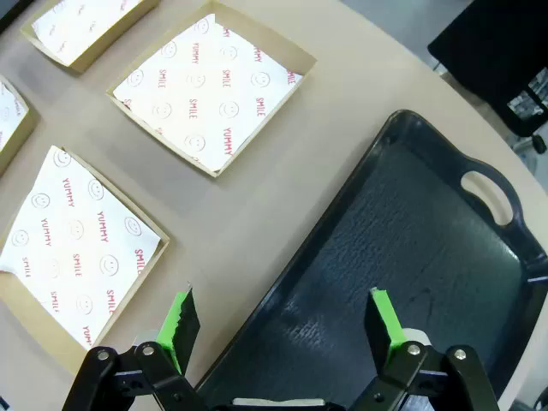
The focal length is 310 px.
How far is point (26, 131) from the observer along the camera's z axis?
231 millimetres

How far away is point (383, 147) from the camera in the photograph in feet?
0.896

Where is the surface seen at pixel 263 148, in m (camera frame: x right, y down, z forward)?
(-0.010, -0.056, 0.267)

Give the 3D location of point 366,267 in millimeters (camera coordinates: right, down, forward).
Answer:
(79, 47, 256)

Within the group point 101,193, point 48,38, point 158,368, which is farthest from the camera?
point 48,38

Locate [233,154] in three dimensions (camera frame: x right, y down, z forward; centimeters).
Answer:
(-3.5, -4.9, 25.8)

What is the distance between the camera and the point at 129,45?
0.880ft

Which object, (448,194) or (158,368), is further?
(448,194)

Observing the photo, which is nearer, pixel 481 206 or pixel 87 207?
pixel 87 207

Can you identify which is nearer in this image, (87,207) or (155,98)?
(87,207)

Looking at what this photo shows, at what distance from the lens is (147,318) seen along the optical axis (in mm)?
232

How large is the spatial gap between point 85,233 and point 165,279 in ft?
0.275

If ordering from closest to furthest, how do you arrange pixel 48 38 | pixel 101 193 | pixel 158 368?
pixel 158 368, pixel 101 193, pixel 48 38

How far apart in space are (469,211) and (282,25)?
0.925 feet

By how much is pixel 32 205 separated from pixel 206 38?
22.8 cm

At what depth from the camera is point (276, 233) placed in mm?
257

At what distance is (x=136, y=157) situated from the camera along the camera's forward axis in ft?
0.825

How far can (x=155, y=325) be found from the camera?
0.231 m

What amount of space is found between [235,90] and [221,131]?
0.044 metres

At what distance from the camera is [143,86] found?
0.256 meters

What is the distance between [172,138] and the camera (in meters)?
0.256

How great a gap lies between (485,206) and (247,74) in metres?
0.285

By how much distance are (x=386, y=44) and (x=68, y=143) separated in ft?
1.178
